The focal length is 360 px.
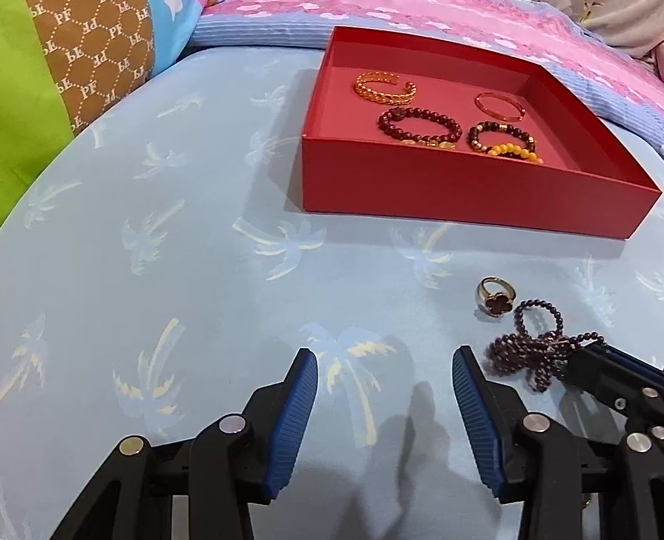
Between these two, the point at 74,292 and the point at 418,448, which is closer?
the point at 418,448

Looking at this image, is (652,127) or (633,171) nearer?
(633,171)

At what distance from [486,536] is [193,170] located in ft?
0.846

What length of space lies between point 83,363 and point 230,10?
0.500m

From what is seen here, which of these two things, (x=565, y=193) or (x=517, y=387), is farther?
(x=565, y=193)

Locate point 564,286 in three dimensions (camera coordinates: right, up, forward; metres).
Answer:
(0.134, -0.010, 0.176)

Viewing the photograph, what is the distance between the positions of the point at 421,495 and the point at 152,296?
15.0cm

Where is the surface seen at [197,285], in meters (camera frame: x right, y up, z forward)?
(-0.067, -0.008, 0.169)

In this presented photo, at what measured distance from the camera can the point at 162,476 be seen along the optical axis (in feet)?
0.224

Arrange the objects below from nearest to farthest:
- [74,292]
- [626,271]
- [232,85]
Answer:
[74,292], [626,271], [232,85]

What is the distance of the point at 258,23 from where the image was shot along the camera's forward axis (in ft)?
1.221

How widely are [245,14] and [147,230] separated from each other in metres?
0.380

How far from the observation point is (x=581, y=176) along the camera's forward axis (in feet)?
0.533

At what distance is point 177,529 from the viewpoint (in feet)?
0.329

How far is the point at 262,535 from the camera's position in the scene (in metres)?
0.103

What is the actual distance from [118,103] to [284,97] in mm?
169

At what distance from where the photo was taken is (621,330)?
0.515ft

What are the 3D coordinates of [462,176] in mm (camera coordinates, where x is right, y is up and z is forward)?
(67, 49, 173)

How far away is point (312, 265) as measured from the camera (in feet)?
0.588

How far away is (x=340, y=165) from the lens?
173mm

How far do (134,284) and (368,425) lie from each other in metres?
0.133

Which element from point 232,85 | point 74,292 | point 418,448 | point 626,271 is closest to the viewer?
point 418,448

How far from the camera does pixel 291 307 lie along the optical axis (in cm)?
16.5
